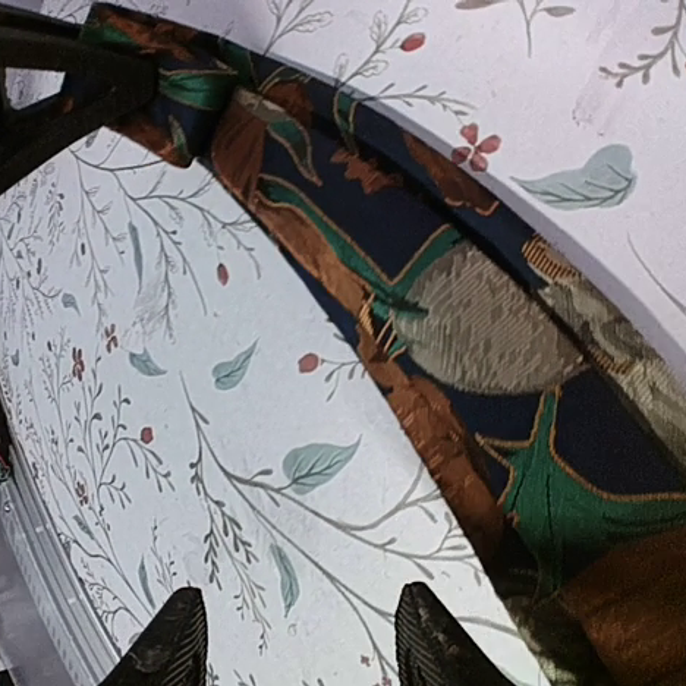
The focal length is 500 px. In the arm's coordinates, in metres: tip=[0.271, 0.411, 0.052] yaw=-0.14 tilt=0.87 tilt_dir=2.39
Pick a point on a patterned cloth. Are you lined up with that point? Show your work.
Patterned cloth: at (606, 509)
Going straight down, the gripper lands at: (408, 545)
Offset right in the image ≈ 0.053 m
Offset up in the image ≈ 0.021 m
Image right, in the arm's axes = (cos(yaw), sin(yaw)) = (cos(-0.14), sin(-0.14)) = (0.990, -0.140)
Image up, in the arm's axes = (-sin(yaw), cos(yaw)) = (0.140, 0.990)
Move = offset right · image right + offset up · image up = 0.053 · (0.990, -0.140) + 0.021 · (0.140, 0.990) = (0.055, 0.013) m
Goal = tip + move = (0.271, 0.411) + (0.055, 0.013) = (0.326, 0.424) m
Length of the move = √(0.055² + 0.013²) = 0.057 m
Lined up (within 0.02 m)? 0.057 ≥ 0.02, so no
